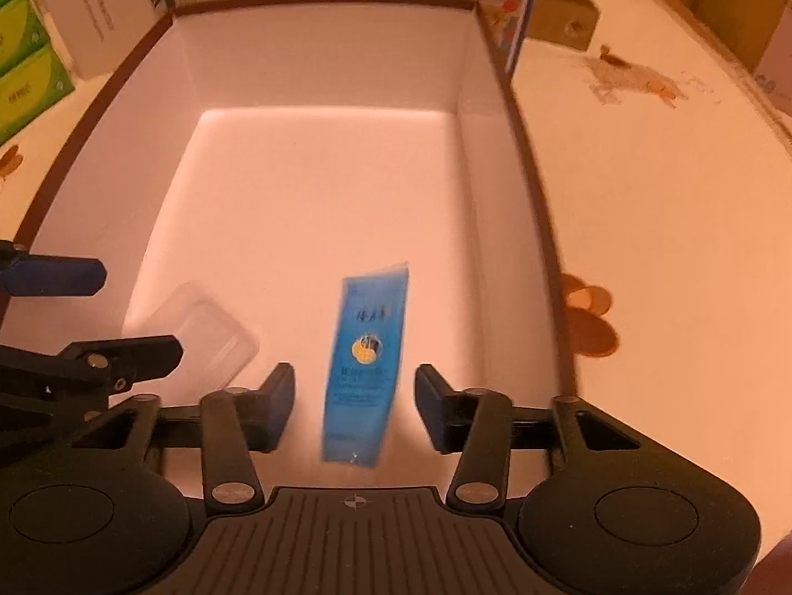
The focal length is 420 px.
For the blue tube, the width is 3.8 cm.
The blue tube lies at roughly 23.0 cm from the camera.
